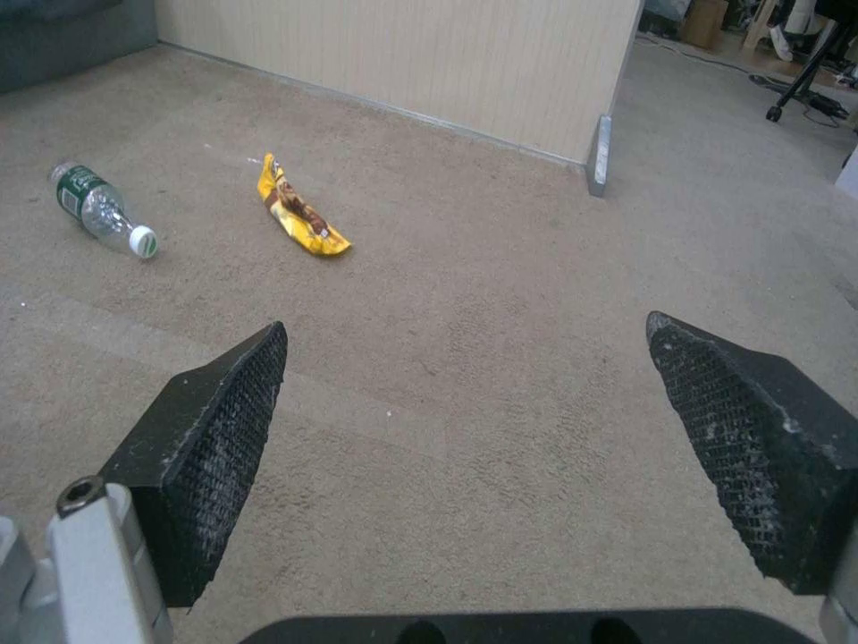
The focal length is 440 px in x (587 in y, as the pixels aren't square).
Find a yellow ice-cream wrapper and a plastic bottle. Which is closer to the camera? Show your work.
Yellow ice-cream wrapper: pixel (296, 216), depth ≈ 72.6 cm
Plastic bottle: pixel (88, 198), depth ≈ 58.4 cm
Compare the depths: 58.4 < 72.6
Closer: plastic bottle
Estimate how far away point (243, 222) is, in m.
0.73
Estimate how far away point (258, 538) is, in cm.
40.4
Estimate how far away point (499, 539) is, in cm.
44.6
